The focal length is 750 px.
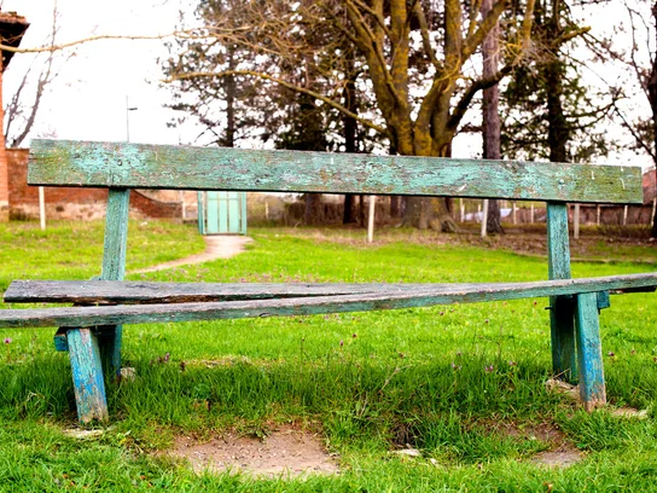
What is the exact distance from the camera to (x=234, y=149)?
381 cm

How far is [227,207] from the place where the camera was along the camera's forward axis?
76.8 feet

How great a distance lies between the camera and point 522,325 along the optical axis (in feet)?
22.8

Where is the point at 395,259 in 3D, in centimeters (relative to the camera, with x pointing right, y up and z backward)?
(135, -26, -1502)

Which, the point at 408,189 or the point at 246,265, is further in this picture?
the point at 246,265

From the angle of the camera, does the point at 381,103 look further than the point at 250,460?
Yes

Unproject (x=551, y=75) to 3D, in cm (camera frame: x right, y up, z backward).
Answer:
(780, 598, -2614)

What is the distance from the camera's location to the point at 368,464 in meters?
2.99

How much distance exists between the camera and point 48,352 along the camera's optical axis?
4680 mm

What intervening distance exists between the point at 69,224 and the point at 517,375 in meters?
19.8

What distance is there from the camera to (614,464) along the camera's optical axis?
3000 mm

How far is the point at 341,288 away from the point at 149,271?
7.96 m

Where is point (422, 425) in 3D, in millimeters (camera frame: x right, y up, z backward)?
(435, -834, -3471)

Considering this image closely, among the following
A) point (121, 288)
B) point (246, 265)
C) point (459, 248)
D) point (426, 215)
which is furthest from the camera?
point (426, 215)

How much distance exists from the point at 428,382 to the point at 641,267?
1142cm

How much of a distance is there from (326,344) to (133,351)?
4.50ft

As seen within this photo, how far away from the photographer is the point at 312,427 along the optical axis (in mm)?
3428

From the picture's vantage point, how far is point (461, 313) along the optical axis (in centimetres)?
795

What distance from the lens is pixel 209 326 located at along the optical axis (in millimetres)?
6633

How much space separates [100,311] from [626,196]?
2.93 m

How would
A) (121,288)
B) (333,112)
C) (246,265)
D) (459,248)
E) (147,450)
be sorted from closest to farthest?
(147,450) → (121,288) → (246,265) → (459,248) → (333,112)

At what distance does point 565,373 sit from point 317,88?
63.6ft
